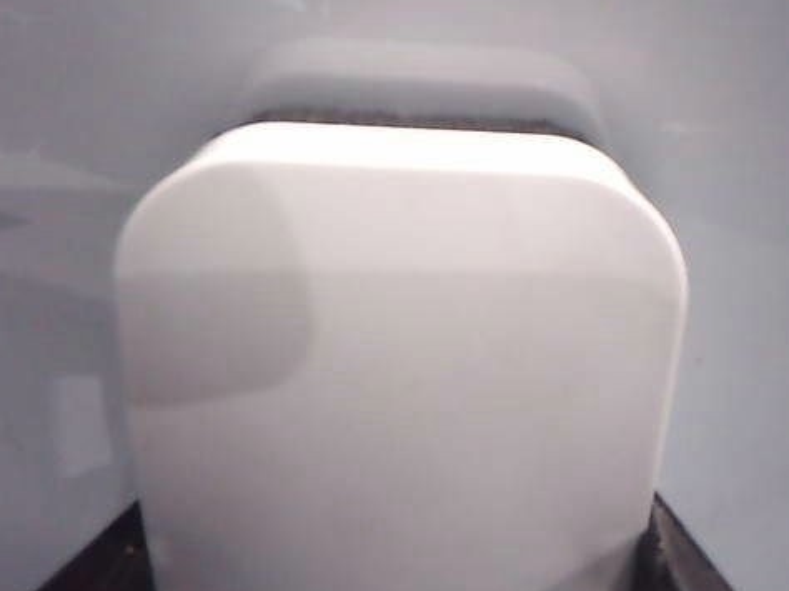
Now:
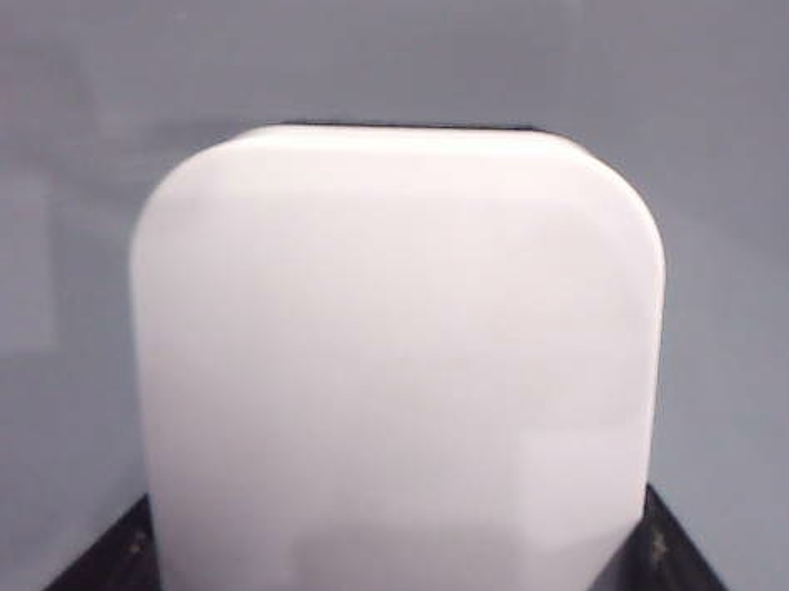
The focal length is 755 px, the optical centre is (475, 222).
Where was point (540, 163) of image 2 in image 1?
moved
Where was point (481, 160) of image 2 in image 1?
moved
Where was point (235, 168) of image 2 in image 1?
moved
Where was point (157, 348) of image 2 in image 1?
moved
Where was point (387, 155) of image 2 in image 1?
moved
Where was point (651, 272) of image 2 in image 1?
moved
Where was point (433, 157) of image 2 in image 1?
moved
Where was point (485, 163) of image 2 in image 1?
moved
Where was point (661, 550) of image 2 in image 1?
on the gripper
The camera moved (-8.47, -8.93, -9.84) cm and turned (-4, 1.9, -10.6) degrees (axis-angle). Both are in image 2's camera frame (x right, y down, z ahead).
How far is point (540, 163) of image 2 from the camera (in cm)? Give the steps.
In image 1: it moved, so can't triangulate
Depth ≈ 8.7 cm
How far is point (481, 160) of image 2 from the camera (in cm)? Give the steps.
In image 1: it moved, so can't triangulate
Depth ≈ 8.7 cm
